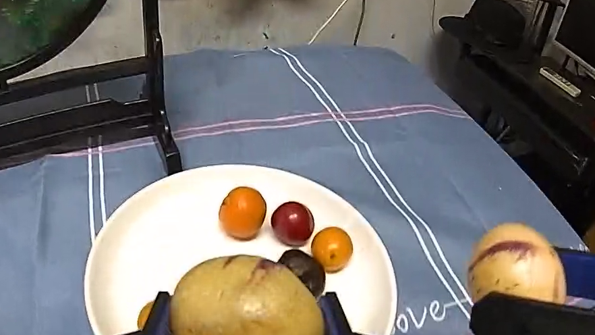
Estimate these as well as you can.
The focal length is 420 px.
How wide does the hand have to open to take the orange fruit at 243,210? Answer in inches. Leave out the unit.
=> 1.6
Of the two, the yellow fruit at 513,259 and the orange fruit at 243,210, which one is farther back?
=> orange fruit
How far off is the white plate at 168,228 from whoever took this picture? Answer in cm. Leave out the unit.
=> 38.0
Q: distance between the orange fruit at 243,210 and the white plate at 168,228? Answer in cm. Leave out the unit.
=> 7.3
